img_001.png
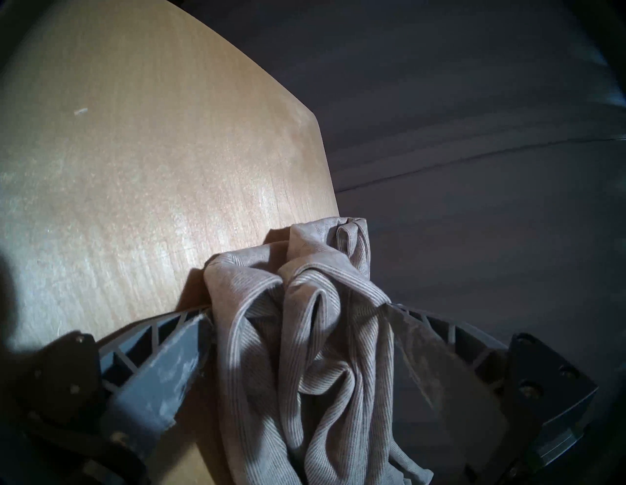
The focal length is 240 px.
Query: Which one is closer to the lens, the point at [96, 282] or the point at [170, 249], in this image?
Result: The point at [96, 282]
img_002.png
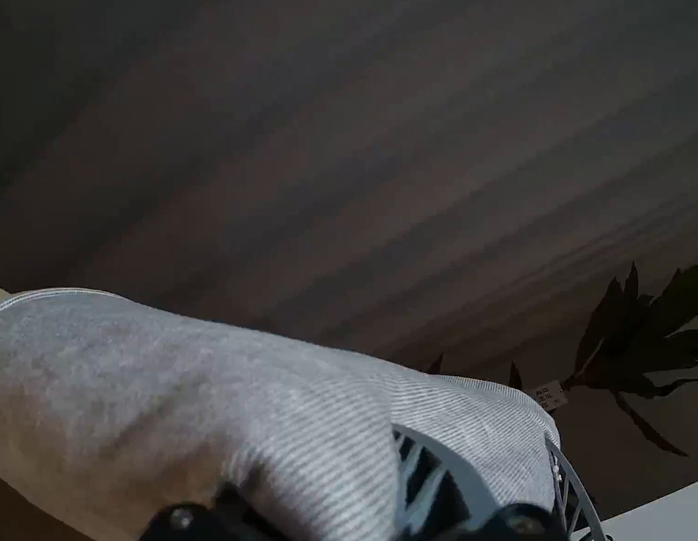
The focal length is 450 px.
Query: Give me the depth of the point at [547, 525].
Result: ~0.071 m
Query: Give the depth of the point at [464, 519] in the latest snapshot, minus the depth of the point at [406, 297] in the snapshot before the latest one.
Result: -0.818 m
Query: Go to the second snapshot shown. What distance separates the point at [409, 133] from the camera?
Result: ~0.836 m
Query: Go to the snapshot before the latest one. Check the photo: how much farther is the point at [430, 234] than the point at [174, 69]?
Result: ~0.713 m
